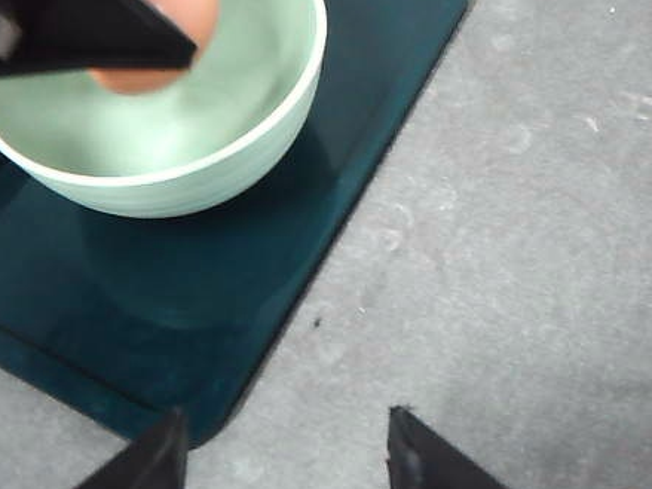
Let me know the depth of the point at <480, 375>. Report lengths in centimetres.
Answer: Approx. 24.0 centimetres.
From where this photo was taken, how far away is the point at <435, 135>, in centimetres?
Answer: Approx. 29.5 centimetres.
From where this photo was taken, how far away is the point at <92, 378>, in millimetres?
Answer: Approx. 243 millimetres.
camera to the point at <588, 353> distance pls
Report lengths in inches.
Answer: Approx. 9.5 inches.
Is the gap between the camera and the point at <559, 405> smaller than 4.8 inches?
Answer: No.
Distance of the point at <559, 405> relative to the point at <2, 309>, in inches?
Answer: Approx. 8.4 inches.
